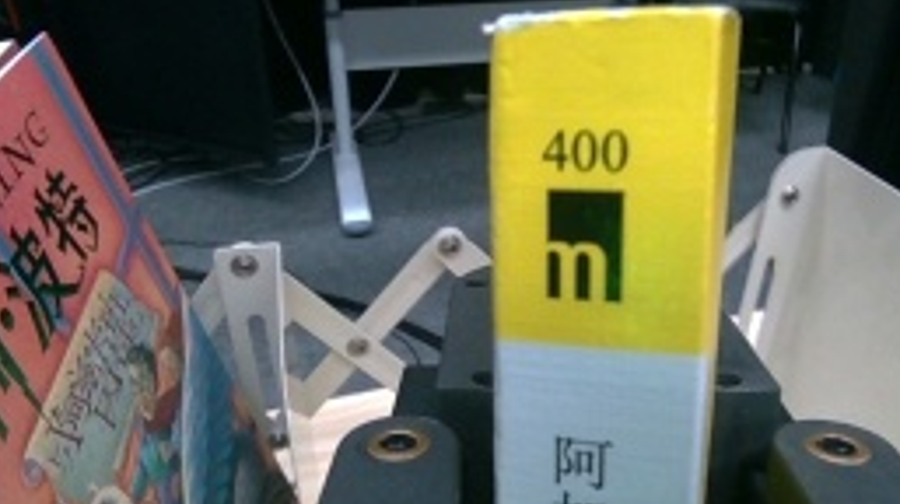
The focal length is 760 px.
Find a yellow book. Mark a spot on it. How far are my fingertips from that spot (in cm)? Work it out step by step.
Where the fingertips would meet: at (573, 340), depth ≈ 11.4 cm
Yellow book: at (611, 78), depth ≈ 5.6 cm
Ahead = object depth - fingertip depth = 5.6 - 11.4 = -5.8 cm
Right of the fingertips ≈ -0.2 cm
Down from the fingertips ≈ -2.3 cm
Total distance = √(ahead² + right² + down²) = √((-5.8)² + (-0.2)² + (-2.3)²) = 6.2 cm
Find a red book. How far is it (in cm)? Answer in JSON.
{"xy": [12, 425], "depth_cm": 15.2}
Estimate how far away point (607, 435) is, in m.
0.06
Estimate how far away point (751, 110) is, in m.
2.30
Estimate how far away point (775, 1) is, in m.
1.94
